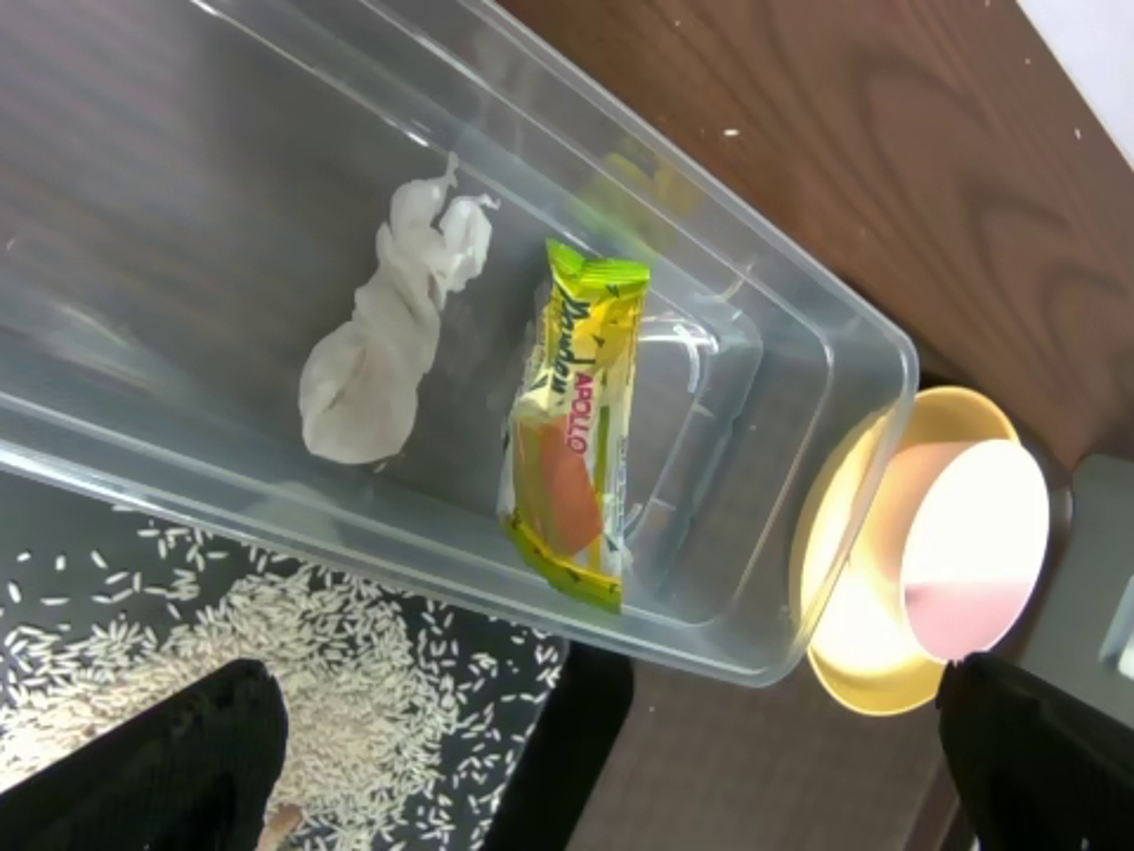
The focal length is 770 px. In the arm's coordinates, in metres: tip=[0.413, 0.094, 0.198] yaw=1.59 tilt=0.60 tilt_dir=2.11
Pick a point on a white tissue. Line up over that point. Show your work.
White tissue: pixel (372, 358)
Where the gripper would land: (321, 449)
Error right in the image ≈ 0.018 m
Error up in the image ≈ 0.029 m
Image right, in the arm's axes = (cos(yaw), sin(yaw)) = (cos(1.59), sin(1.59)) = (-0.019, 1.000)
Image up, in the arm's axes = (-sin(yaw), cos(yaw)) = (-1.000, -0.019)
Move = error right · image right + error up · image up = 0.018 · (-0.019, 1.000) + 0.029 · (-1.000, -0.019) = (-0.029, 0.017) m
Goal = tip + move = (0.413, 0.094) + (-0.029, 0.017) = (0.384, 0.111) m
Length of the move = √((-0.029)² + 0.017²) = 0.034 m
Lined up already (within 0.02 m)? 0.034 ≥ 0.02, so no
